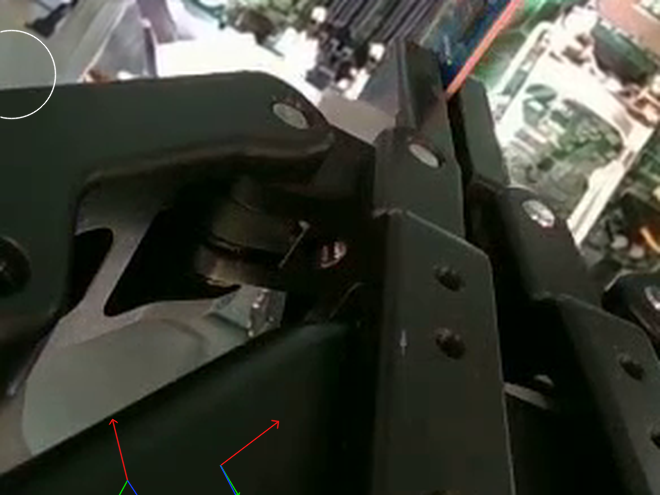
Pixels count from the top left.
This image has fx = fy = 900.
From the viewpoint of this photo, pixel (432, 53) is 151 mm away.
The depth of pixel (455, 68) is 150 mm.
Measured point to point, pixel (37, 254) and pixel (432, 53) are 94 mm apart.
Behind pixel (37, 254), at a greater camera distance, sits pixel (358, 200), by 38 mm.
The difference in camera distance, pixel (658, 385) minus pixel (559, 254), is -26 mm.
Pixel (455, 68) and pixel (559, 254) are 47 mm apart.
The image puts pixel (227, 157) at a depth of 100 mm.
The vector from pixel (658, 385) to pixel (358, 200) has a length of 42 mm.
